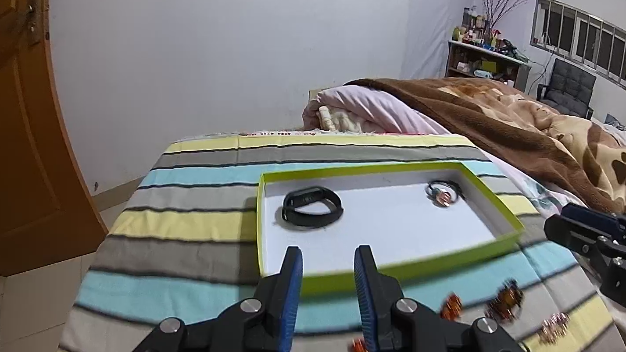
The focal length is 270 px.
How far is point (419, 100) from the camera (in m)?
0.69
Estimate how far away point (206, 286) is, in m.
0.21
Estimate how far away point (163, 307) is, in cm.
18.4
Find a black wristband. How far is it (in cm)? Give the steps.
Position in the image: (298, 198)
Edges: (281, 215), (340, 201)
Size in the image = √((340 − 281)² + (215 − 201)²) = 61 px
Real size ≈ 6.9 cm
Distance = focal length × real size / size in the image = 270 × 6.9 / 61 = 30.5 cm
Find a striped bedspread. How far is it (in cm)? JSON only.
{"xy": [178, 254], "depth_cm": 23.5}
